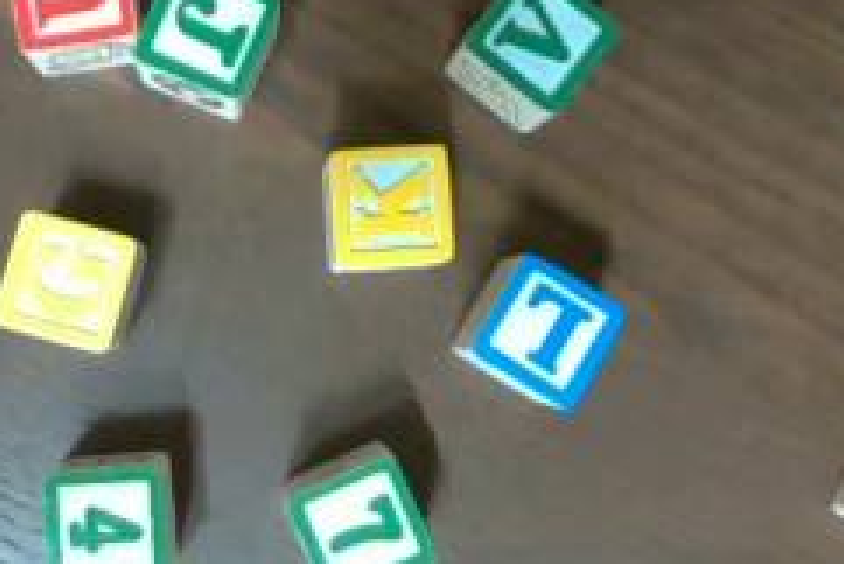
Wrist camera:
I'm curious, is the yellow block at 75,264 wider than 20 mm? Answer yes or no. yes
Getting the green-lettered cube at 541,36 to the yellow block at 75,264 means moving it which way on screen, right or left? left
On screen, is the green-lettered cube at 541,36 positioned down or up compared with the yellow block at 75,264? up
